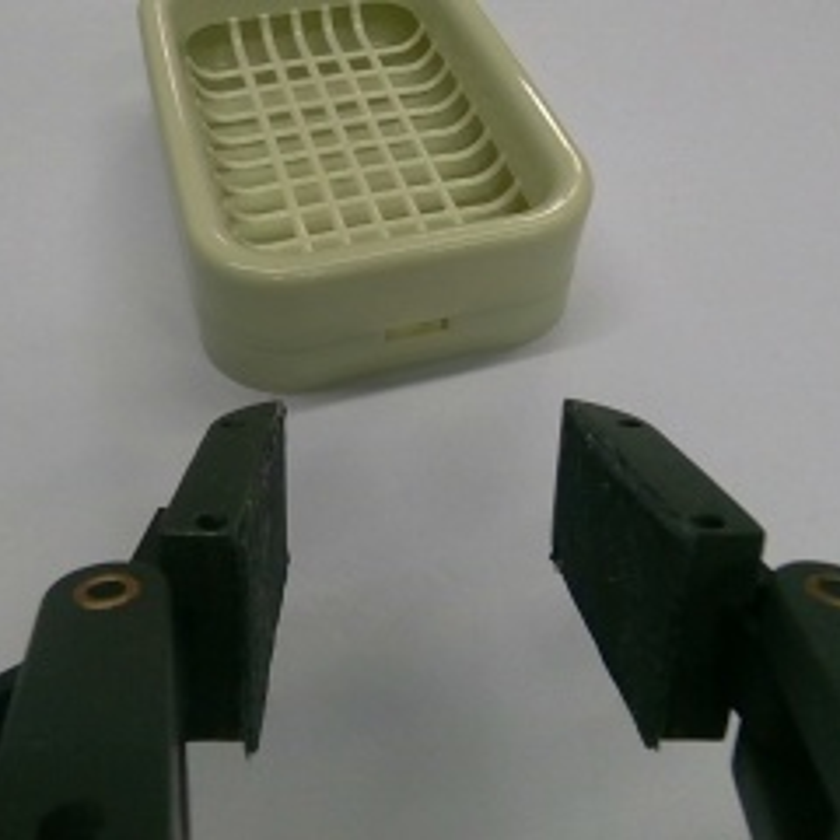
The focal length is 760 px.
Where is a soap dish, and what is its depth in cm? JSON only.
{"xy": [383, 176], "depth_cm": 18.3}
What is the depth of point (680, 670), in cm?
7.5
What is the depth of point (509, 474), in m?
0.154
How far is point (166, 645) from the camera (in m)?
0.063
